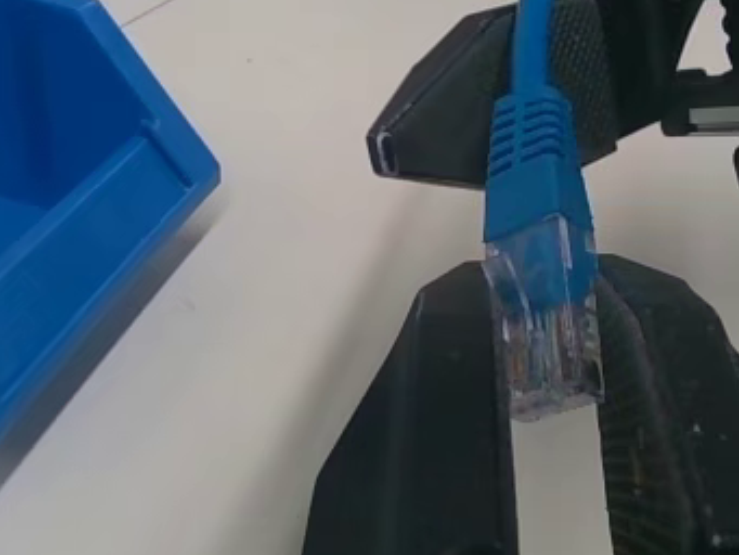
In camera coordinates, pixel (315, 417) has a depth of 242 mm.
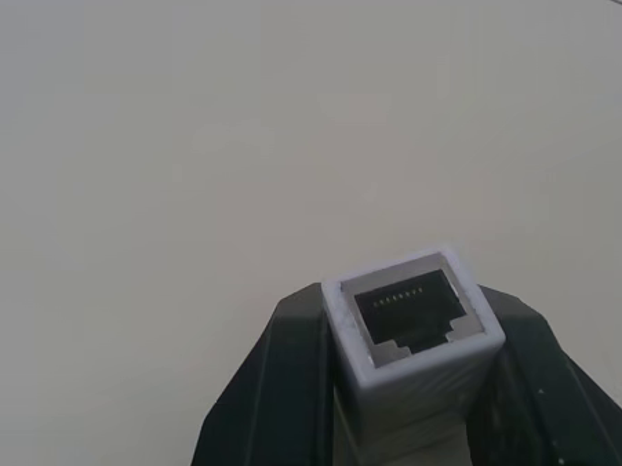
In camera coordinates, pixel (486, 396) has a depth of 75 mm.
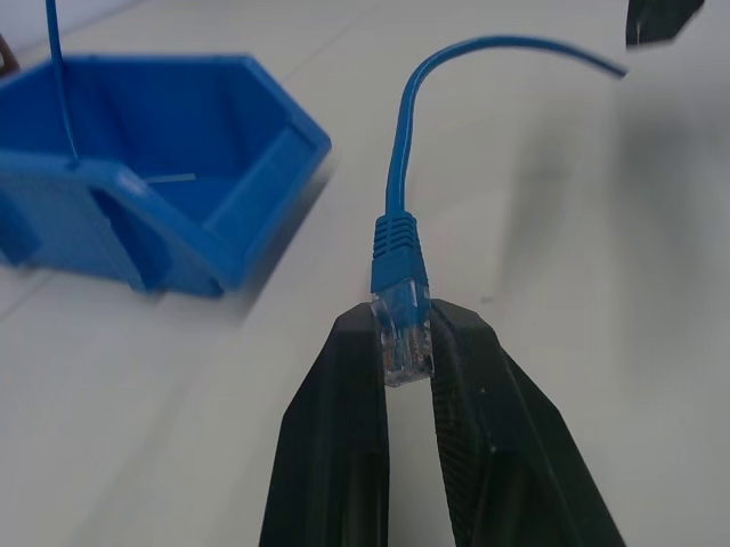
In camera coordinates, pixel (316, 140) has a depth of 252 mm.
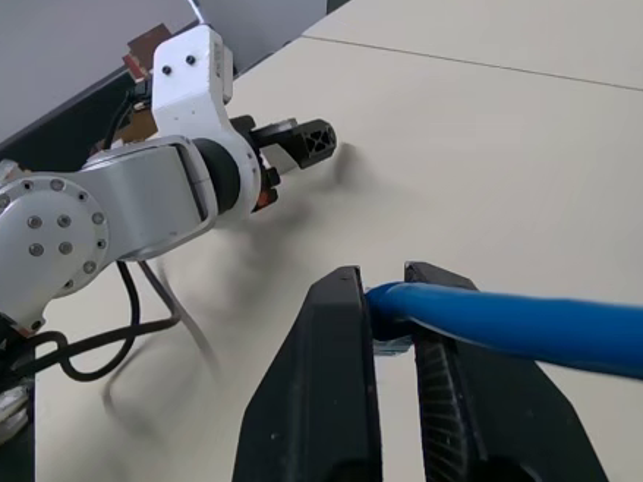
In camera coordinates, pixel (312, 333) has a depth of 74 mm.
